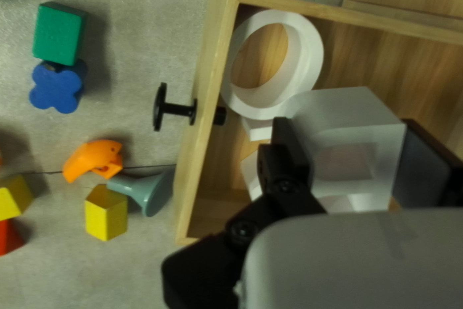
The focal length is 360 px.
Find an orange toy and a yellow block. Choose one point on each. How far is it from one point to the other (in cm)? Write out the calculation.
Orange toy: at (96, 157), depth ~ 32.4 cm
Yellow block: at (107, 202), depth ~ 34.1 cm
Difference across the image ~ 4.5 cm
Depth difference = 34.1 - 32.4 = 1.7 cm
Total distance = sqrt(difference across the image**2 + depth difference**2) = sqrt(4.5**2 + 1.7**2) = 4.8 cm
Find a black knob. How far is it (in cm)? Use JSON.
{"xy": [162, 108], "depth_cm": 20.7}
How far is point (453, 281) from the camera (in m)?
0.07
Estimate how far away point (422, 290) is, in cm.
6.4
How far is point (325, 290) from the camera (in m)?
0.07
